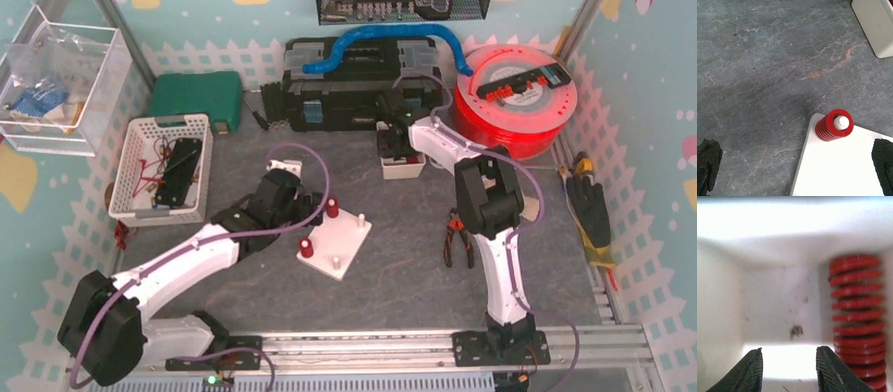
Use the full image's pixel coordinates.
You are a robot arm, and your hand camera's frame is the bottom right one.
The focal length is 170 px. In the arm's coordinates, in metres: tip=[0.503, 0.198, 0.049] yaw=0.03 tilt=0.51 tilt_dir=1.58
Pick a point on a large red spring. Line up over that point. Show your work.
Large red spring: at (858, 326)
Going straight down, the gripper lands at: (785, 346)
Gap right in the image ≈ 0.042 m
Gap up in the image ≈ 0.017 m
Image right, in the arm's axes = (cos(yaw), sin(yaw)) = (cos(0.03), sin(0.03)) = (1.000, 0.030)
Image up, in the arm's axes = (-sin(yaw), cos(yaw)) = (-0.030, 1.000)
Move = gap right × image right + gap up × image up = 0.042 × (1.000, 0.030) + 0.017 × (-0.030, 1.000) = (0.041, 0.018) m
Goal = tip + move = (0.503, 0.198) + (0.041, 0.018) = (0.544, 0.216) m
Distance to move = √(0.041² + 0.018²) = 0.045 m
Lined up already (within 0.02 m)? 0.045 ≥ 0.02, so no
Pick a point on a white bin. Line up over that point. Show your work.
White bin: at (699, 317)
Going straight down, the gripper lands at: (785, 346)
Gap right in the image ≈ -0.039 m
Gap up in the image ≈ 0.023 m
Image right, in the arm's axes = (cos(yaw), sin(yaw)) = (cos(0.03), sin(0.03)) = (1.000, 0.030)
Image up, in the arm's axes = (-sin(yaw), cos(yaw)) = (-0.030, 1.000)
Move = gap right × image right + gap up × image up = -0.039 × (1.000, 0.030) + 0.023 × (-0.030, 1.000) = (-0.040, 0.022) m
Goal = tip + move = (0.503, 0.198) + (-0.040, 0.022) = (0.463, 0.220) m
Distance to move = √((-0.040)² + 0.022²) = 0.046 m
Lined up already (within 0.02 m)? 0.046 ≥ 0.02, so no
